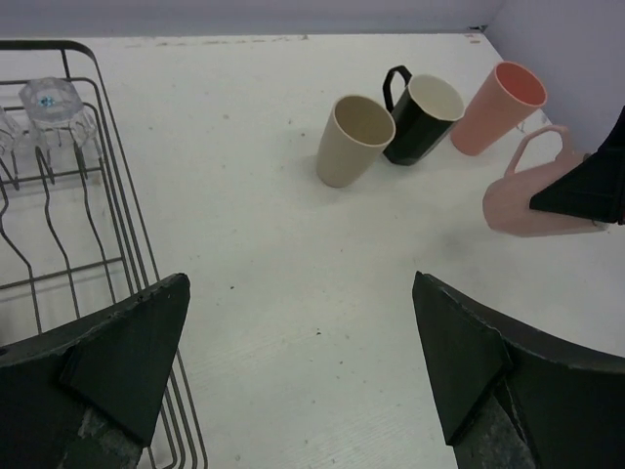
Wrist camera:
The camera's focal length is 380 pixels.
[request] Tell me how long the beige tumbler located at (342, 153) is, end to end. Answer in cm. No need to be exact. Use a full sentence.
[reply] Measured end to end, the beige tumbler located at (342, 153) is approximately 11 cm.
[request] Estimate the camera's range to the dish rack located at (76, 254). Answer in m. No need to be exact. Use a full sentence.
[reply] The dish rack located at (76, 254) is at a depth of 0.37 m.
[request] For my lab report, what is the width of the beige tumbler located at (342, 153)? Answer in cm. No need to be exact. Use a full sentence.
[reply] The true width of the beige tumbler located at (342, 153) is 7 cm.
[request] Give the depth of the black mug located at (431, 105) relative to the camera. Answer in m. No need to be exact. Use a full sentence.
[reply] The depth of the black mug located at (431, 105) is 0.51 m.
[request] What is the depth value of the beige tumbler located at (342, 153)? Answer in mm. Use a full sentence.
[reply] From the viewpoint of this photo, the beige tumbler located at (342, 153) is 439 mm away.
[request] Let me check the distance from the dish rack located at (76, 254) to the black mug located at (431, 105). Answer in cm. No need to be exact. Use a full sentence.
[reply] The segment joining the dish rack located at (76, 254) and the black mug located at (431, 105) has a length of 46 cm.
